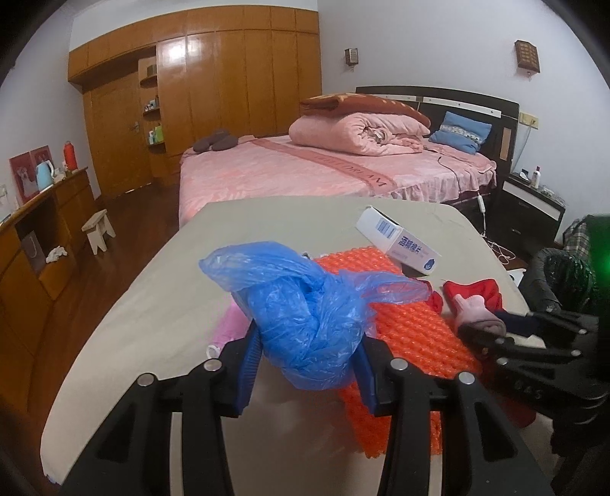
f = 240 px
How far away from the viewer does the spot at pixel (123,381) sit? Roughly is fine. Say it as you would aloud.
fifteen centimetres

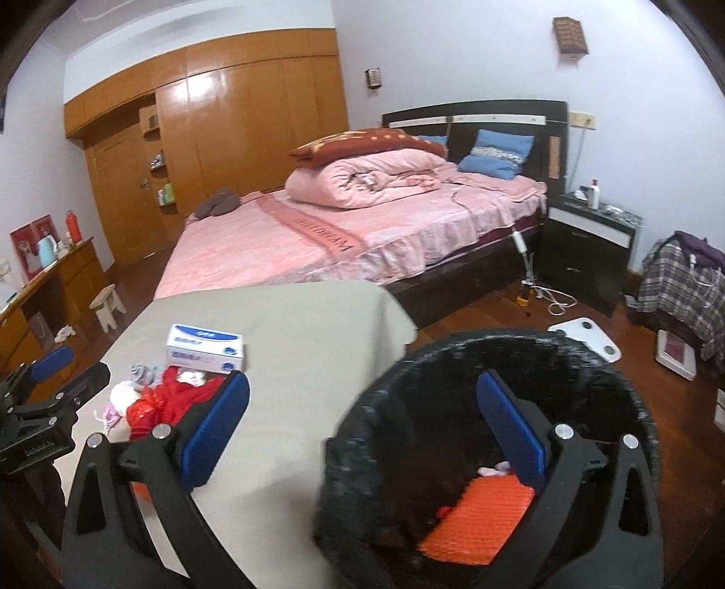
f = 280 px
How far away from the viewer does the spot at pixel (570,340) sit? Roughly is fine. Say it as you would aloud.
twenty-six centimetres

